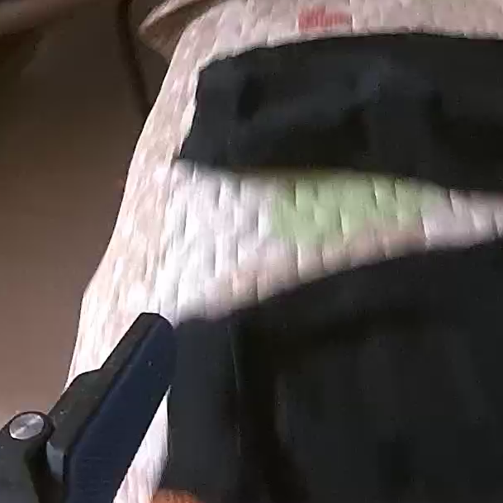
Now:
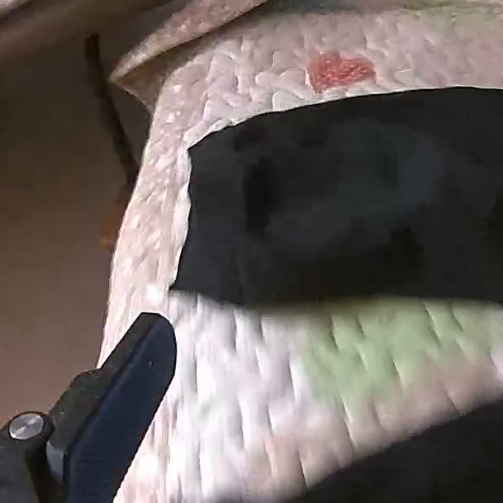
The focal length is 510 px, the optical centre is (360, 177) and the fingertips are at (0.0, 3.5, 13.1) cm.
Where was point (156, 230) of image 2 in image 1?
[167, 129]
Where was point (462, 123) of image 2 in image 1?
[419, 57]
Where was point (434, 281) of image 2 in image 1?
[382, 163]
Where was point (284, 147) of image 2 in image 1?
[272, 67]
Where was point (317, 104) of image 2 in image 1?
[302, 41]
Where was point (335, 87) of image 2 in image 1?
[318, 30]
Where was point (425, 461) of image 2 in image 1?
[356, 293]
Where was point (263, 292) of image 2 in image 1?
[244, 160]
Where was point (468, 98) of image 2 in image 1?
[425, 41]
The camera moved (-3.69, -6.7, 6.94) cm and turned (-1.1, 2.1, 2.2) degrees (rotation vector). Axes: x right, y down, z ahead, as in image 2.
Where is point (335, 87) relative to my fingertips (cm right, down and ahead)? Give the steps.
In image 1: (318, 30)
Lens distortion: too large to triangulate
Depth ≈ 33.3 cm
Right of the camera = (x − centre x) × depth ÷ focal length = (335 − 360) × 33.3 ÷ 510 = -1.6 cm
Down from the camera = (y − centre y) × depth ÷ focal length = (87 − 177) × 33.3 ÷ 510 = -5.9 cm
From the fingertips = (right, down, depth) − fingertips = (-1.6, -5.9, 33.3) − (0.0, 3.5, 13.1) = (-1.6, -9.4, 20.2) cm
Between the fingers? no
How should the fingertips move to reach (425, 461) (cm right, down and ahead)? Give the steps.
In image 1: (356, 293)
Lens distortion: too large to triangulate
Depth ≈ 18.7 cm
Right of the camera ≈ 2.7 cm
Down from the camera ≈ 11.8 cm
From the fingertips = (right, down, depth) − fingertips = (2.7, 11.8, 18.7) − (0.0, 3.5, 13.1) = (2.7, 8.3, 5.6) cm
Between the fingers? no
